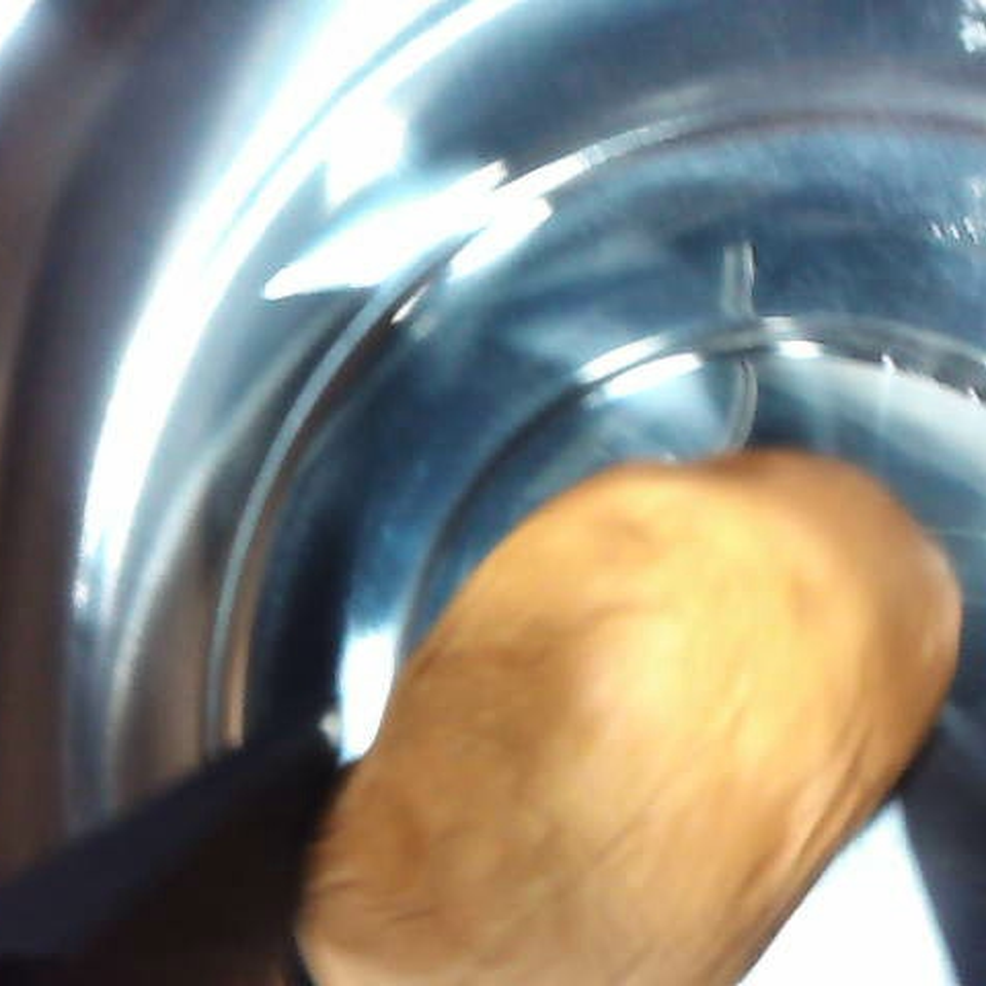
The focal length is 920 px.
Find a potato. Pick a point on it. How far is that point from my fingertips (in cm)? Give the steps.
Where the fingertips would meet: pixel (617, 712), depth: about 12.3 cm
Potato: pixel (635, 717), depth: about 8.7 cm
Forward = object depth - fingertip depth = 8.7 - 12.3 = -3.6 cm
Right of the fingertips: about 0.1 cm
Down from the fingertips: about -0.8 cm
Distance = sqrt(forward^2 + right^2 + down^2) = sqrt((-3.6)^2 + 0.1^2 + (-0.8)^2) = 3.7 cm
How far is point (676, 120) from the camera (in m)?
0.13
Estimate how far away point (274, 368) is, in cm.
14.4
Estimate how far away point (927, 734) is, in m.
0.10
